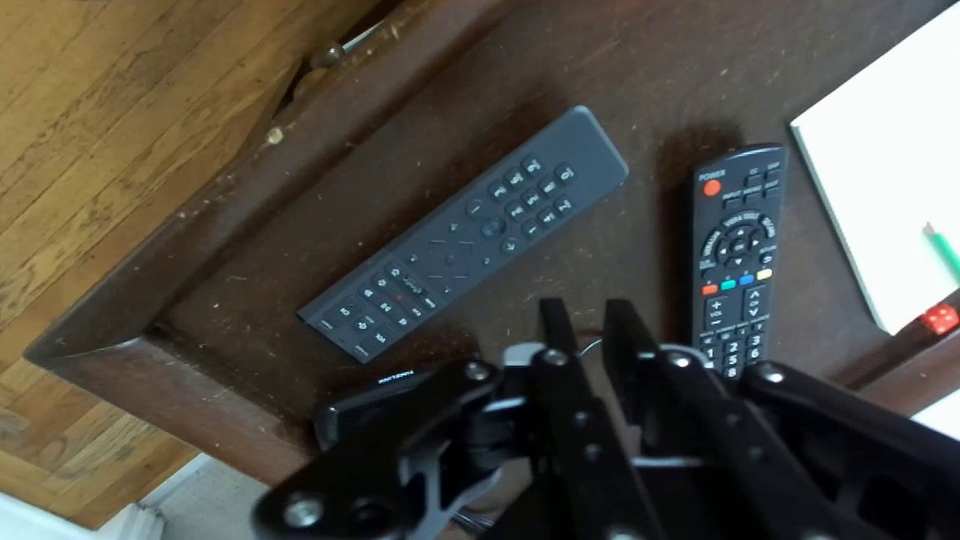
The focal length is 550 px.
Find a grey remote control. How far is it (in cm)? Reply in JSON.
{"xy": [464, 236], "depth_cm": 26.0}
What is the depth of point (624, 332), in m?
0.14
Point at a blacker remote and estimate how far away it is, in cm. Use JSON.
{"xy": [739, 247], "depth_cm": 28.7}
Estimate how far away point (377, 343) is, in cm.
28.9
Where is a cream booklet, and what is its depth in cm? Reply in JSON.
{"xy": [884, 164], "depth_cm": 30.1}
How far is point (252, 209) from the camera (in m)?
0.24
